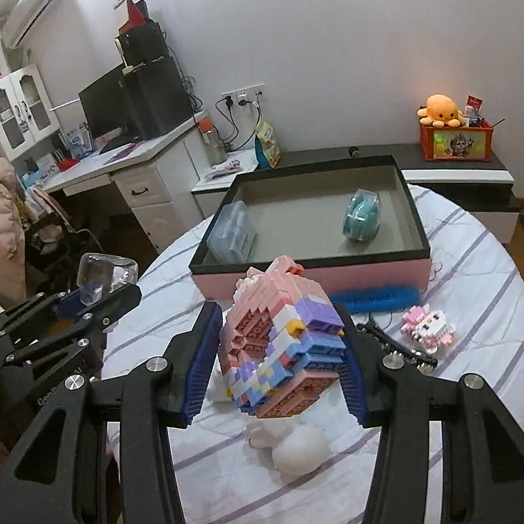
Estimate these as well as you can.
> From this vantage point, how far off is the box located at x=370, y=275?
It's roughly 287 millimetres from the lens.
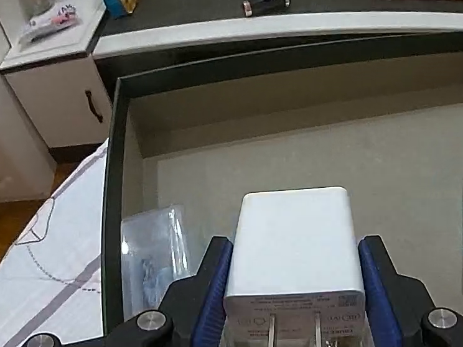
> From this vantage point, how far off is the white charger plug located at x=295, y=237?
It's roughly 114 millimetres from the lens.
